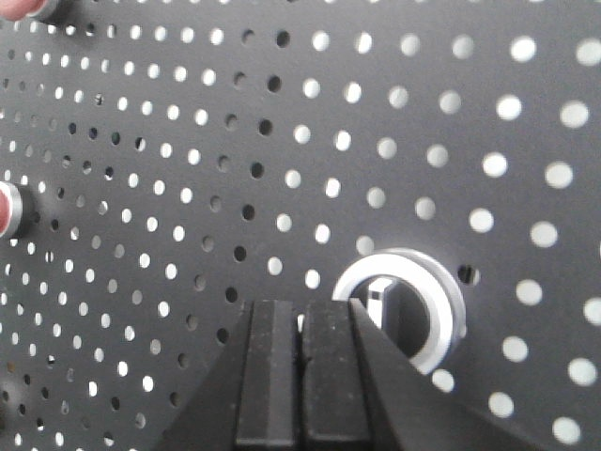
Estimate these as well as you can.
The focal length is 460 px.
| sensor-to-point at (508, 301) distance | 138 millimeters |
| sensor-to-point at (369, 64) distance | 158 millimeters |
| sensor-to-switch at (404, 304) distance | 142 millimeters |
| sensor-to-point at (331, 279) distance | 163 millimeters |
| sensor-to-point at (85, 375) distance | 219 millimeters |
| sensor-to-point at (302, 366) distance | 88 millimeters |
